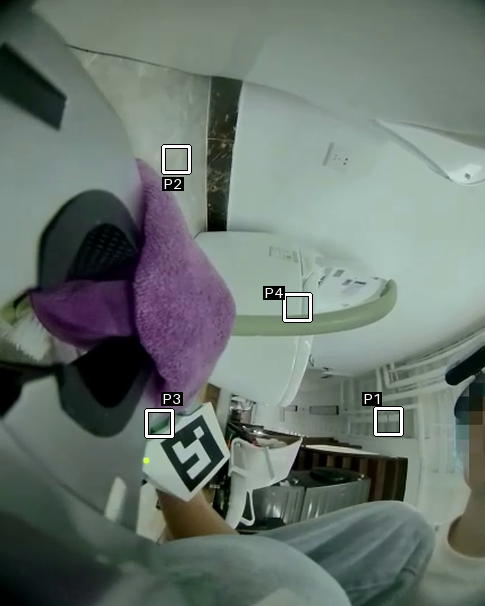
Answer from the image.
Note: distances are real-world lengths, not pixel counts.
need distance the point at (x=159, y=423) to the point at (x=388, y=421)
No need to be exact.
3.11 m

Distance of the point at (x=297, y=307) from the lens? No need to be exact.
0.47 m

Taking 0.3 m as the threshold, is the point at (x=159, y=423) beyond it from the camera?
No

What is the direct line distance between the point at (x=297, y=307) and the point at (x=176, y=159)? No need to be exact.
0.51 m

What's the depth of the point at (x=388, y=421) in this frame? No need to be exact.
1.68 m

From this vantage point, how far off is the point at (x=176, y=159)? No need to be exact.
0.34 m

